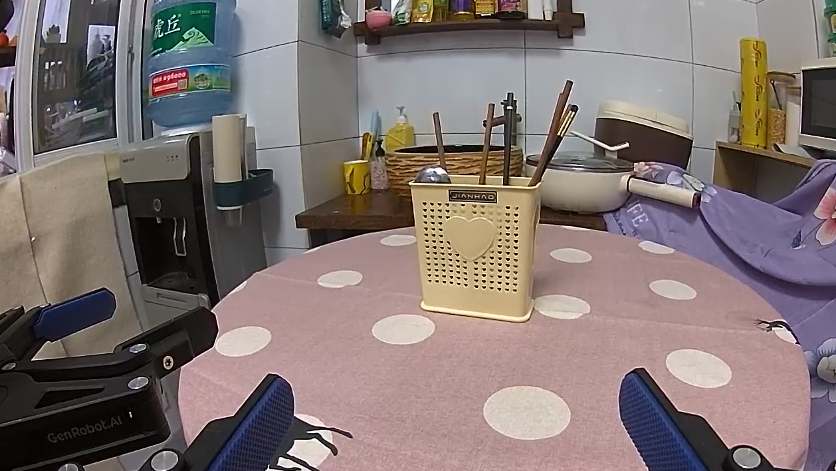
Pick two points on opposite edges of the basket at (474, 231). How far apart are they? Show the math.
Physical span ≈ 13.4 cm
Edges: (417, 245), (534, 249)
Apparent span = sqrt((534 - 417)^2 + (249 - 245)^2) = 117 px
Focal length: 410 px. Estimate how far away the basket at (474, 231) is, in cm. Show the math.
Distance = focal length * physical span / apparent span = 410 * 13.4 / 117 = 47.0 cm
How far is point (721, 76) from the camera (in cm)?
111.8
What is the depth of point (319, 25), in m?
1.033
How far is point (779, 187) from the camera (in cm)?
101.4
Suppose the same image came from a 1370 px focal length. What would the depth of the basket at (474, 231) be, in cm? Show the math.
Distance = focal length * physical span / apparent span = 1370 * 13.4 / 117 = 156.9 cm
